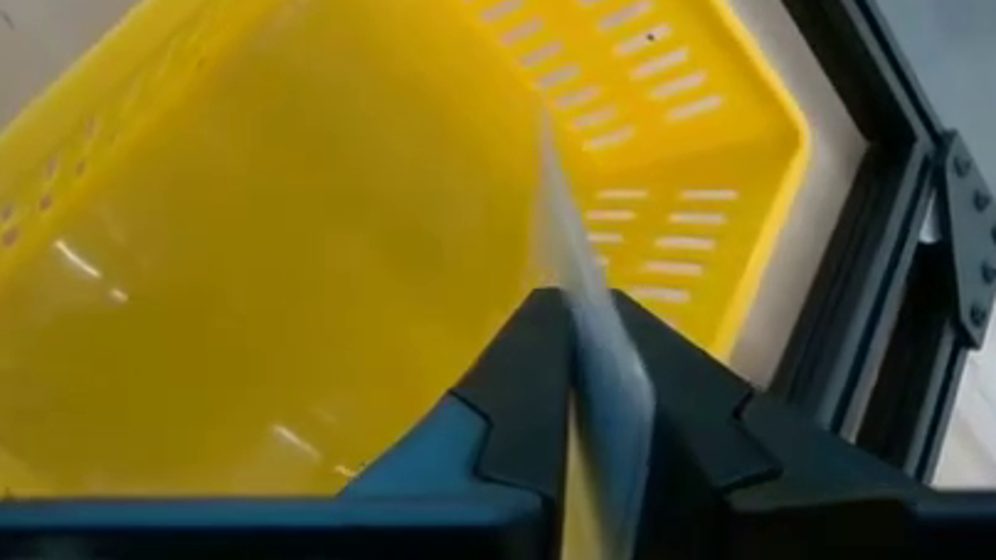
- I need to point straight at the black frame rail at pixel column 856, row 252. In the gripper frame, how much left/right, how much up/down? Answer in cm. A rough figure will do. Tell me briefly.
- Shift 10 centimetres to the right and 6 centimetres down.
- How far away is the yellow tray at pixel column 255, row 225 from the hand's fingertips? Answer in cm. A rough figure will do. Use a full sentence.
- The gap between the jaw tips and the yellow tray at pixel column 255, row 225 is about 8 centimetres.
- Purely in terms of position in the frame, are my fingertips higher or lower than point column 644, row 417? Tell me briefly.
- In the frame, the fingertips appear higher than point column 644, row 417.
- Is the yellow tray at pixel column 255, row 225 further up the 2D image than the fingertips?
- Yes.
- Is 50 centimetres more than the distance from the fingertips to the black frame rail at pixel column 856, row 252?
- yes
